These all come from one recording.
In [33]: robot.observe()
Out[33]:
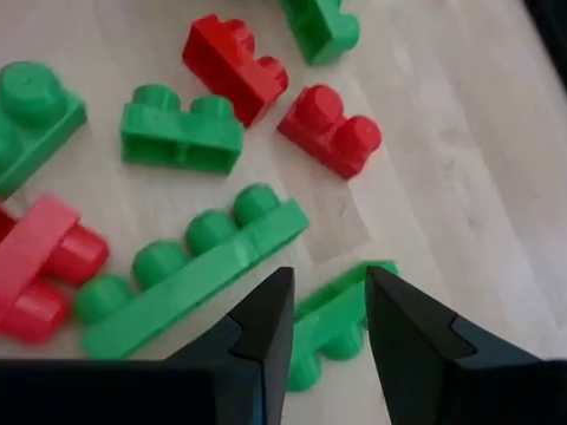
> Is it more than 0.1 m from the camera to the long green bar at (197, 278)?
yes
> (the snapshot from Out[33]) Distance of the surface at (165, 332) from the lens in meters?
0.209 m
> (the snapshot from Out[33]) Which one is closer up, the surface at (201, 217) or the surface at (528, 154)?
the surface at (201, 217)
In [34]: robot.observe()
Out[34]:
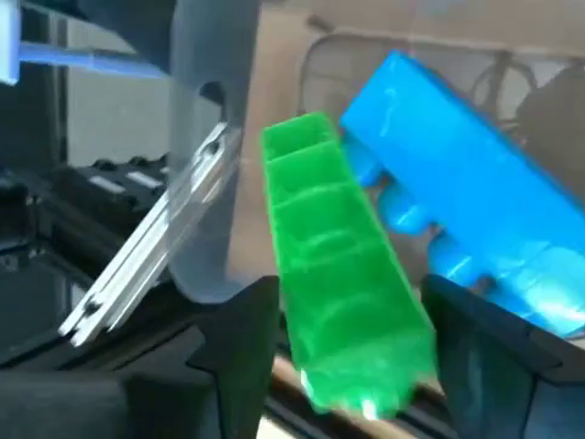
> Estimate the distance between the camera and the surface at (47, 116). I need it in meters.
1.924 m
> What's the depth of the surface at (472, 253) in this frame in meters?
0.154 m
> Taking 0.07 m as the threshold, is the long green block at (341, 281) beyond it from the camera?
yes
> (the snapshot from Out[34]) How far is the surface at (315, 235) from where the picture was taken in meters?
0.113 m
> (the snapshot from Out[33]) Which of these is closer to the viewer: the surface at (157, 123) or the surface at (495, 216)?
the surface at (157, 123)
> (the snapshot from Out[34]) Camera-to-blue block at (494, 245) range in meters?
0.148 m
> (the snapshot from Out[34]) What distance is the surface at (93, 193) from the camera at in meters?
0.372 m
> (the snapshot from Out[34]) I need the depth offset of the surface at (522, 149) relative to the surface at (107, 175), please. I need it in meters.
-0.240 m
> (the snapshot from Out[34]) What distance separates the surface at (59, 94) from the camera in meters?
1.914 m
